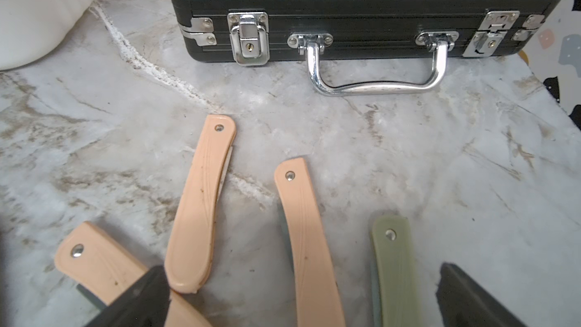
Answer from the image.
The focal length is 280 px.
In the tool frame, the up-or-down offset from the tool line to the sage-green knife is 4.3 centimetres down.
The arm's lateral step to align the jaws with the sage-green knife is 4.1 centimetres right.
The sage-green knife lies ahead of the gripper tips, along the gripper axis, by 2.4 centimetres.
